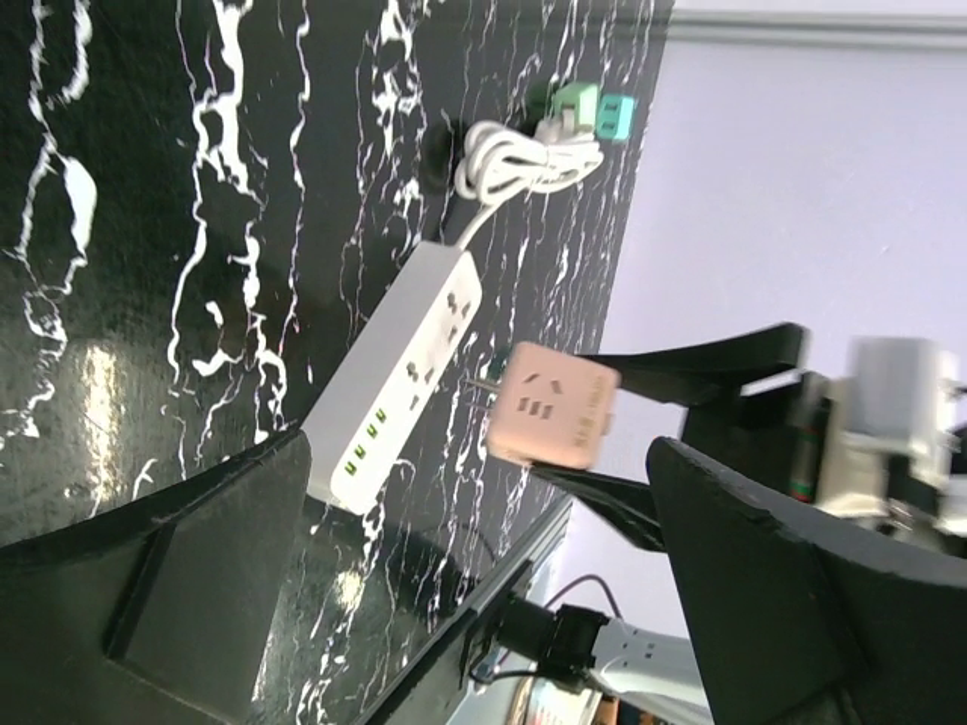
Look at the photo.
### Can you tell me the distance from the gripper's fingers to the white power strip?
Distance from the fingertips to the white power strip: 15.5 cm.

